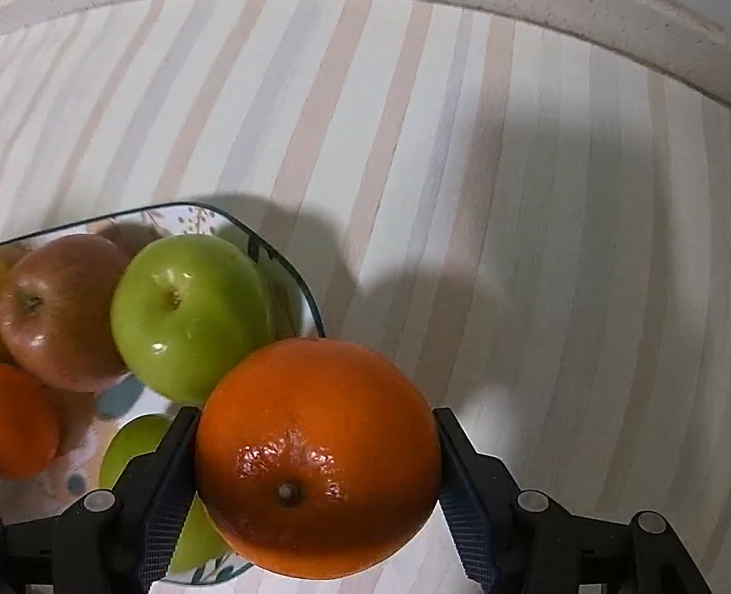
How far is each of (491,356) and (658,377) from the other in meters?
0.084

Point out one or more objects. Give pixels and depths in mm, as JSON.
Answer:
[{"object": "orange", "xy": [317, 455], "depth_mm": 77}]

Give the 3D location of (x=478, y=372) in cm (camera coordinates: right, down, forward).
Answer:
(4.6, 3.0, 17.0)

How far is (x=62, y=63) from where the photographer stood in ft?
0.756

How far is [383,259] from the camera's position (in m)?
0.182

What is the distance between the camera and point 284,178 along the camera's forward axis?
0.633ft

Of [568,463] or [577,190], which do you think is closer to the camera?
[568,463]

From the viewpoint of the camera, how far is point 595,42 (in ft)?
0.635

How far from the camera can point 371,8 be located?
208mm

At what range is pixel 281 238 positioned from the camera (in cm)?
18.8

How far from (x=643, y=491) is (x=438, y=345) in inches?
4.80

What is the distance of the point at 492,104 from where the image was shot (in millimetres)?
191

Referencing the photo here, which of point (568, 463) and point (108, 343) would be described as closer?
point (108, 343)

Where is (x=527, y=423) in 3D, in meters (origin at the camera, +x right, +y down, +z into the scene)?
(0.068, 0.051, 0.165)

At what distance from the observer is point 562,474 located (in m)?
0.159

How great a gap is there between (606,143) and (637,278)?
6.8 cm

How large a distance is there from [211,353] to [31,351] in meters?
0.074

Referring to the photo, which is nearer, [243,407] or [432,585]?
[243,407]
